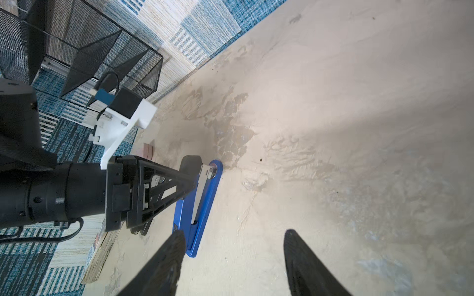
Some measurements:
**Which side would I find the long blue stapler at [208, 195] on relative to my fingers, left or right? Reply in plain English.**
left

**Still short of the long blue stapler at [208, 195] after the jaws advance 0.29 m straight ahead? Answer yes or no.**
no

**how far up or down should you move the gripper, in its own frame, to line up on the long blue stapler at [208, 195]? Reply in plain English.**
Move the gripper 0.111 m down.

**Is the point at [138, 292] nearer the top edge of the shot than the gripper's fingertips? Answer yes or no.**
No.

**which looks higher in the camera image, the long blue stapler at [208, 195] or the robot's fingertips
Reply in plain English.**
The long blue stapler at [208, 195] is higher in the camera image.

